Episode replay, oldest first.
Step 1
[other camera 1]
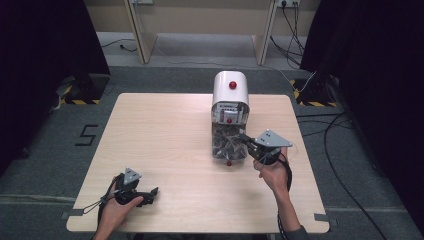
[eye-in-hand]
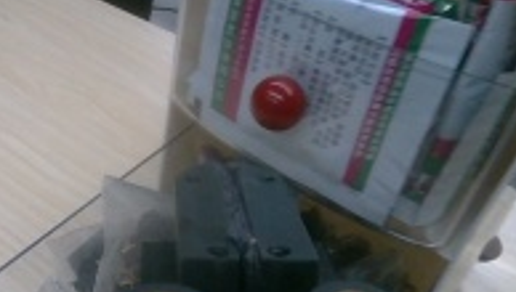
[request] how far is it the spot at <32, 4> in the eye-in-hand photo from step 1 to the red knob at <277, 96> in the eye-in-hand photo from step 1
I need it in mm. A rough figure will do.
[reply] 452 millimetres
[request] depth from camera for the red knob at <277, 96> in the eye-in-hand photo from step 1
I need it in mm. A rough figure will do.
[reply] 179 millimetres
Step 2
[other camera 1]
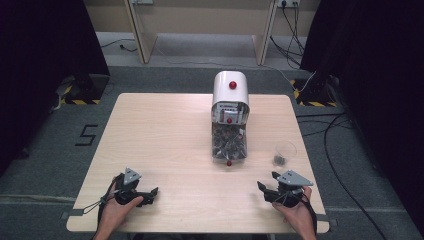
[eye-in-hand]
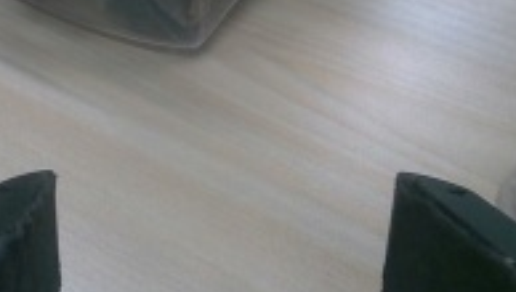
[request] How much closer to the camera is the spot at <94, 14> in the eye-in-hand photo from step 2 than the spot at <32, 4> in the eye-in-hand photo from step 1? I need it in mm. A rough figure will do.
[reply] 354 millimetres
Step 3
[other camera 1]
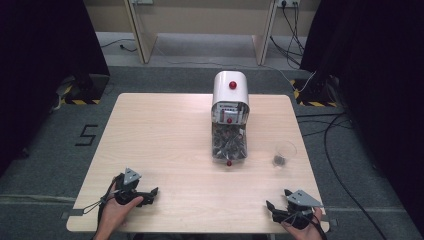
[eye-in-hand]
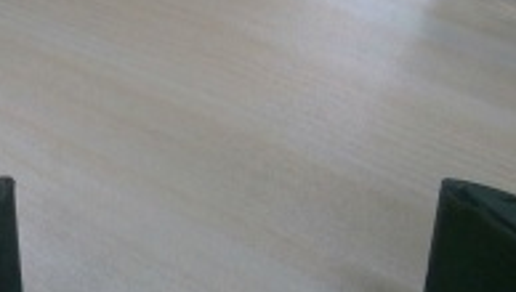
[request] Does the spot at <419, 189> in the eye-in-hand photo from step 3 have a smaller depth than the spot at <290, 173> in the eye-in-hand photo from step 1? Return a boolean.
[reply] True
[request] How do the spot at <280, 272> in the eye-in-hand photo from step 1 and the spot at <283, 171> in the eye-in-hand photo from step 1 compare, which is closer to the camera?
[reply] The spot at <280, 272> in the eye-in-hand photo from step 1
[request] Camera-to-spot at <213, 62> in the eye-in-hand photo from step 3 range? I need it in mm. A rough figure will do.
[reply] 149 millimetres
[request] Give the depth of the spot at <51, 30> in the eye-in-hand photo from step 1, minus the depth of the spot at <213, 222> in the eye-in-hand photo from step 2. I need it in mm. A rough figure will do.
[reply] 348 millimetres
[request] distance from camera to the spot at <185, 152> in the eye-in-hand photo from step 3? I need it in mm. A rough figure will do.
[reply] 130 millimetres
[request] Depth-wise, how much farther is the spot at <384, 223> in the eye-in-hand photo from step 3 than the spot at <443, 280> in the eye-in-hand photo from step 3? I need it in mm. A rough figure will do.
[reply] 34 millimetres
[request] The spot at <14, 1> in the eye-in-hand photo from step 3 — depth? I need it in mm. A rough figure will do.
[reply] 155 millimetres
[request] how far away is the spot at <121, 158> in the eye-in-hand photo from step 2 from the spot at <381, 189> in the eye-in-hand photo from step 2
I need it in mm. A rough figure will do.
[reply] 77 millimetres
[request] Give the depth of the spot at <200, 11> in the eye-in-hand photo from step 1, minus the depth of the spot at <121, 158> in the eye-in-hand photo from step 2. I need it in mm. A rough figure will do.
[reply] 38 millimetres
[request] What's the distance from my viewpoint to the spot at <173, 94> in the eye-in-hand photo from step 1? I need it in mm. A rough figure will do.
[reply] 235 millimetres
